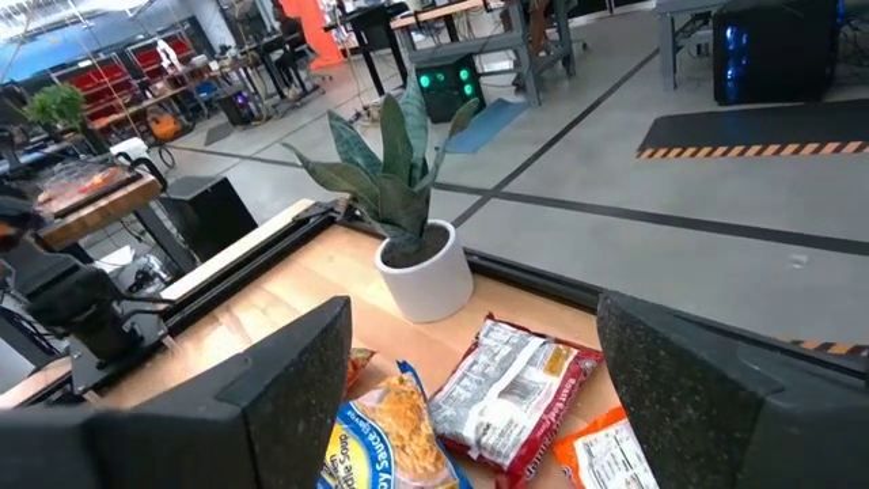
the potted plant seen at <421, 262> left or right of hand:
left
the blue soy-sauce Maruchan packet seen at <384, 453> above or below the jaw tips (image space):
below
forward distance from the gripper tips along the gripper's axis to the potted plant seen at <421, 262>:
338mm
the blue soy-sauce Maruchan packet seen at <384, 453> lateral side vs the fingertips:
left
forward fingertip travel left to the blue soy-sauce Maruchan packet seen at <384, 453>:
149mm
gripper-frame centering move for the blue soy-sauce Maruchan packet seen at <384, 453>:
left: 45mm, then down: 200mm
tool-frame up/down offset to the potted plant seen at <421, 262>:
down: 130mm
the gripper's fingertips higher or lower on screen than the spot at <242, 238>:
lower
